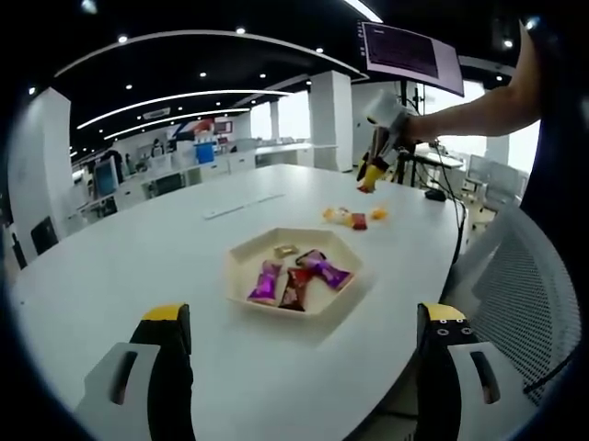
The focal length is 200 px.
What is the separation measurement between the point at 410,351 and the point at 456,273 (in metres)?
0.197

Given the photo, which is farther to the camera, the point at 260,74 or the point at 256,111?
the point at 256,111

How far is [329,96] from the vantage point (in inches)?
141.10

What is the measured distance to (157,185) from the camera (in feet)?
7.957

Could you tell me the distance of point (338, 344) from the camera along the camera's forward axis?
0.189 metres

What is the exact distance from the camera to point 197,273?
12.26 inches

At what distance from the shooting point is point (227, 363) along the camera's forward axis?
0.165 metres

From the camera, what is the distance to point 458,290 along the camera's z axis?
22.9cm

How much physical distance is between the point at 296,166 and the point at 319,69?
13.449 feet

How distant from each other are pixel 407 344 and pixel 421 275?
0.143 metres

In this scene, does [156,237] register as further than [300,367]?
Yes

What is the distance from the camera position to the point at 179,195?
835mm

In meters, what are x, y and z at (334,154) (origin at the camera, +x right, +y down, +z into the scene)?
(0.714, -1.501, 4.034)

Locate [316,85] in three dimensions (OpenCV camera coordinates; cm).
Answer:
(33.2, -319.7, 369.2)

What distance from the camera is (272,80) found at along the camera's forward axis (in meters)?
4.212

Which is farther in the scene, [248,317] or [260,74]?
[260,74]

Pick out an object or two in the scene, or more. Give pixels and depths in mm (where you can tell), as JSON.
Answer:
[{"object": "tray", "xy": [241, 260], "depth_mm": 328}, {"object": "monitor", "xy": [411, 53]}]

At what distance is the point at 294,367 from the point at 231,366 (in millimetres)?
71
